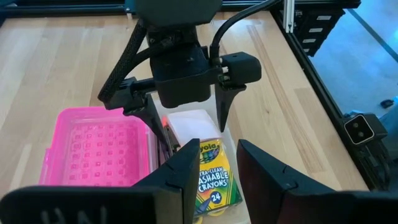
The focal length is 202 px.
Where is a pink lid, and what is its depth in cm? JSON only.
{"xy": [93, 146], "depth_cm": 33.7}
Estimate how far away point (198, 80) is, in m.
0.176
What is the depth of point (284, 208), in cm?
5.8
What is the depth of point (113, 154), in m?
0.334
